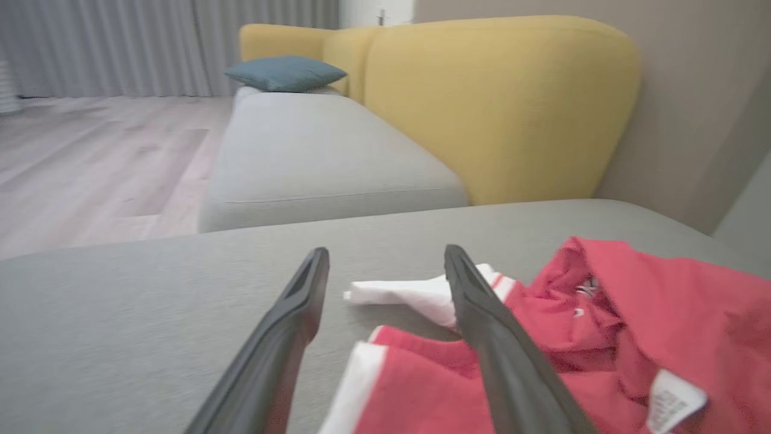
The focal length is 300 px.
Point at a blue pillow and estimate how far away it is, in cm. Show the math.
Pixel: (290, 73)
Endpoints: (225, 73), (346, 73)
Apparent size = 346 - 225 = 121 px
Real size ≈ 64.3 cm
Depth = focal length * real size / apparent size = 300 * 64.3 / 121 = 159.4 cm
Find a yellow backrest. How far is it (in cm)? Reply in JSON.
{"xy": [507, 91], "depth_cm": 58.9}
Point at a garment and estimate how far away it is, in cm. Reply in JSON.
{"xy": [630, 315], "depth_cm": 17.9}
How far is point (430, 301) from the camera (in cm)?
21.4
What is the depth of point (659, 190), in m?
0.621
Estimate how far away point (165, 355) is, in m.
0.210
